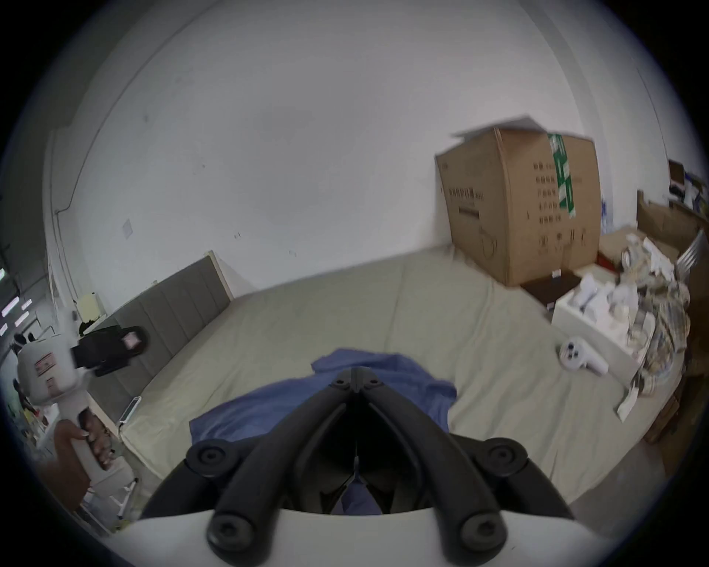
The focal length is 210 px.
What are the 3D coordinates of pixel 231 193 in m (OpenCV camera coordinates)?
(-0.762, -0.562, 1.080)

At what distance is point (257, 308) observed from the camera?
1.026m

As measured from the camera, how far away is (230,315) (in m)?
1.054

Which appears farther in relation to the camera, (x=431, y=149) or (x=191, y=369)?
(x=431, y=149)

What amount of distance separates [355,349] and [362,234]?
753 millimetres

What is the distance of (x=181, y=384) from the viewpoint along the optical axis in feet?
1.792

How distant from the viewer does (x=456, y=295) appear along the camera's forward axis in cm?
63.1

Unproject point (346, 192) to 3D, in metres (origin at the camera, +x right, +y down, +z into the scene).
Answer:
(-0.042, -0.488, 1.057)

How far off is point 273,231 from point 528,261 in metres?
1.257

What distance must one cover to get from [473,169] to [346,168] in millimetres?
650

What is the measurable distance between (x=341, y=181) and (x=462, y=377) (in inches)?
40.86

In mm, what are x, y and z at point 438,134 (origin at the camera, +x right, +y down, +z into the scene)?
(445, -795, 875)

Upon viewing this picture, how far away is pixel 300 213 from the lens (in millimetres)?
1119

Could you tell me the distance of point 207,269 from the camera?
116.7 cm

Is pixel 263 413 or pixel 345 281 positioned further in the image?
pixel 345 281

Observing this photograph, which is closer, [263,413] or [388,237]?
[263,413]

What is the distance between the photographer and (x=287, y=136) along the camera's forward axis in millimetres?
931

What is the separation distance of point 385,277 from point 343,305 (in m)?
0.242

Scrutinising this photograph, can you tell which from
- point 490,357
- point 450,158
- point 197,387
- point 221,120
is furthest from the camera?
point 221,120

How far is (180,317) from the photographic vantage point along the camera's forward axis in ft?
2.869

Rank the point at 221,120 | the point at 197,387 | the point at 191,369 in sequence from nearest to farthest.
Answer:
the point at 197,387
the point at 191,369
the point at 221,120

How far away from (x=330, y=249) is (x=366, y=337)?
73.3 cm

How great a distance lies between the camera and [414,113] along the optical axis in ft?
2.744
